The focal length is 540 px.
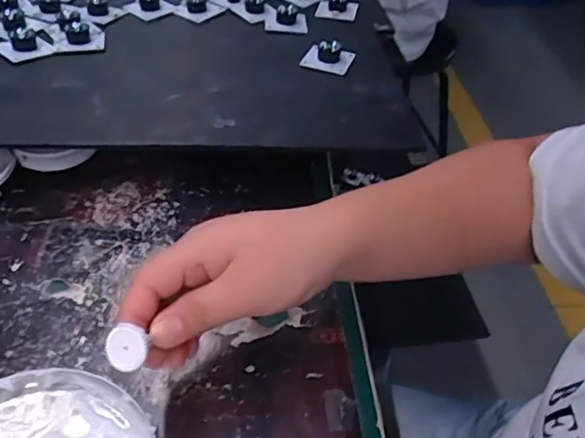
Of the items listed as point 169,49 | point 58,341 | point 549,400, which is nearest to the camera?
point 549,400

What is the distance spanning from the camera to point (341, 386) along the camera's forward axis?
0.317m

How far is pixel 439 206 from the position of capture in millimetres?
345

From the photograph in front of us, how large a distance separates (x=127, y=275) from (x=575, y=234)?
0.281m

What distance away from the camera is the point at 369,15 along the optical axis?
1.945 ft

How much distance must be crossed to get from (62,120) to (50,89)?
1.95 inches

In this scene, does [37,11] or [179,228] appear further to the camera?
[37,11]

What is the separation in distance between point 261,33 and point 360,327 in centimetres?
33.3

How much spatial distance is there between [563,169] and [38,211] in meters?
0.365

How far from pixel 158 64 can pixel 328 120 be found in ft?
0.556

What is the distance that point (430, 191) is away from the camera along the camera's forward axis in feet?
1.133

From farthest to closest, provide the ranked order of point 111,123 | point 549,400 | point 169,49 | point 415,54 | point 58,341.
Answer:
point 415,54 → point 169,49 → point 111,123 → point 58,341 → point 549,400

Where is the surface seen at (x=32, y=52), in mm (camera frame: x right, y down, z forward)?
(-228, -146, 470)

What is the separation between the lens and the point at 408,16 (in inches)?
43.28

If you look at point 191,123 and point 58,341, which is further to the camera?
point 191,123

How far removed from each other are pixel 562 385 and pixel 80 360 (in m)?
0.274

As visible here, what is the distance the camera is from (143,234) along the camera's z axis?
39.4 cm

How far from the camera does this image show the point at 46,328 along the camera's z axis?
33.6 cm

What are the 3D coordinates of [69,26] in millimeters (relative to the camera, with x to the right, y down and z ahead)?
(-202, -175, 487)

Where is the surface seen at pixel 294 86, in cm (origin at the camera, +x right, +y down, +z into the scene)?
(0.1, -11.5, 46.5)

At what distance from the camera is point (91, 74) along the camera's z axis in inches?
17.77

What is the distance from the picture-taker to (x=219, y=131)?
0.401m

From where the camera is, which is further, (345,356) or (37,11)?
(37,11)
